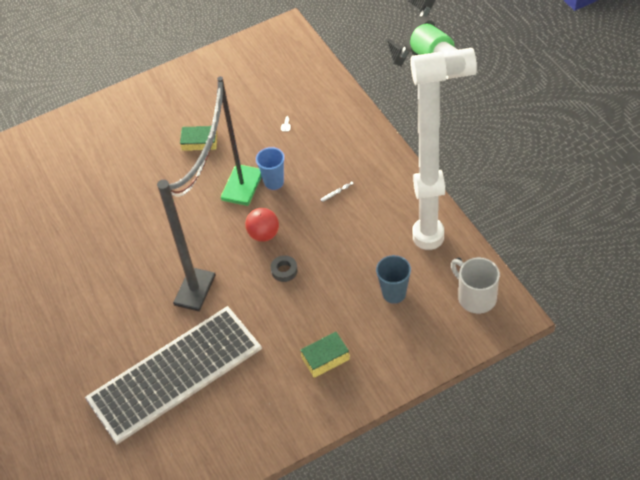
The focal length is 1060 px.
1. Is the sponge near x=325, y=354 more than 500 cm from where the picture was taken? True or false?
false
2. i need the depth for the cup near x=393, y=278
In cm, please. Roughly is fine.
The camera's distance to the cup near x=393, y=278 comes out to 232 cm.
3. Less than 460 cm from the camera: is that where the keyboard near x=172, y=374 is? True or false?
true
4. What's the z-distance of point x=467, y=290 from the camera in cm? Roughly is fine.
Point x=467, y=290 lies at roughly 222 cm from the camera.
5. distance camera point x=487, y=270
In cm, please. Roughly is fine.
Looking through the camera, point x=487, y=270 is about 227 cm away.
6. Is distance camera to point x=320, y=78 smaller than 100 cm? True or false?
false
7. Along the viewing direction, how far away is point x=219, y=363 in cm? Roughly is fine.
Seen from the camera, point x=219, y=363 lies at a depth of 223 cm.
